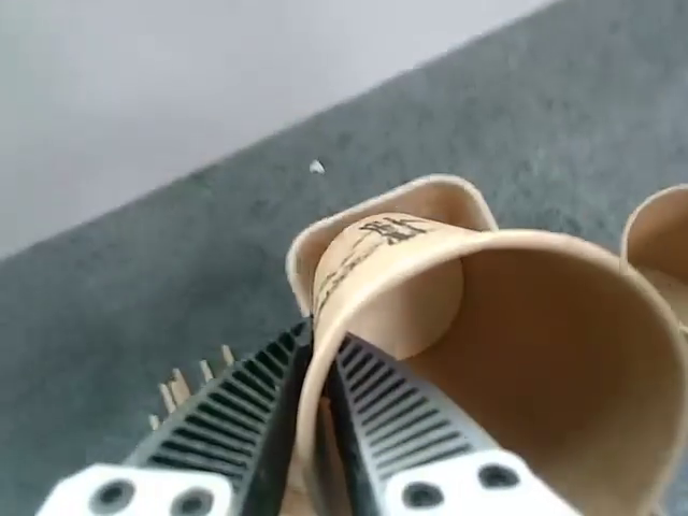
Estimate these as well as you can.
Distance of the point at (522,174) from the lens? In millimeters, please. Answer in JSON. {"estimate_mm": 331}
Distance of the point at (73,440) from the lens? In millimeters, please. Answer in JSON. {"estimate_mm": 329}
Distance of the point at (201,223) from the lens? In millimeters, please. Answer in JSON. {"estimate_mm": 387}
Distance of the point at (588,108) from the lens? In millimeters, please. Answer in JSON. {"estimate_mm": 346}
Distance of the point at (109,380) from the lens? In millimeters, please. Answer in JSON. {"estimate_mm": 347}
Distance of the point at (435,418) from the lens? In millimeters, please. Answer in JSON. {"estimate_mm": 90}
